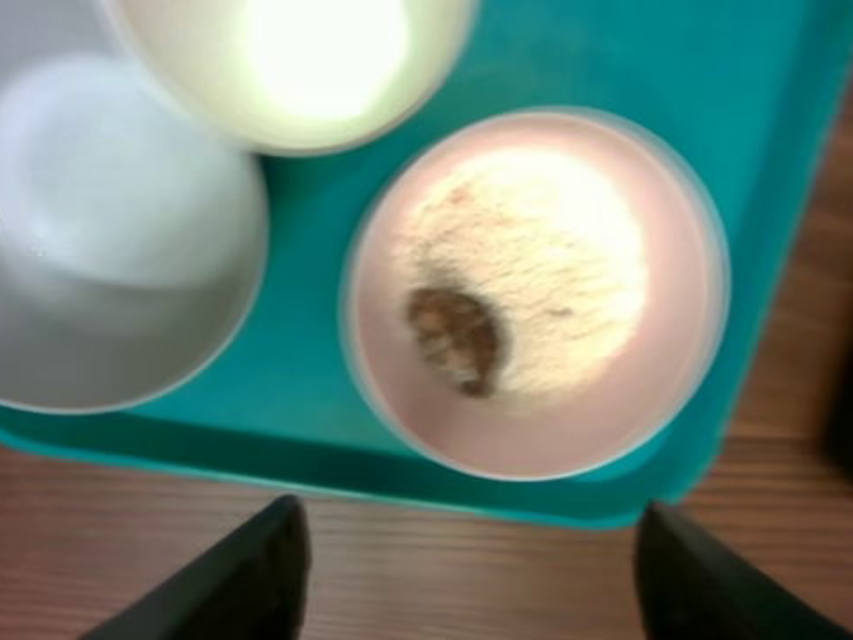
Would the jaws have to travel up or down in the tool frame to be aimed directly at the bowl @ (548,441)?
Down.
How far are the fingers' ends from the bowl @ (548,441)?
Roughly 146 millimetres.
